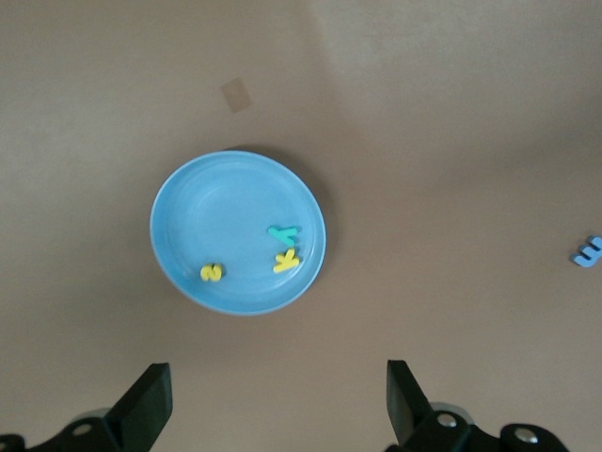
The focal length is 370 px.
To line up with the blue plate at pixel <193, 193>, the gripper must shift left.
In the pointing direction, the distance still to close between the jaws and the blue plate at pixel <193, 193> is 255 mm.
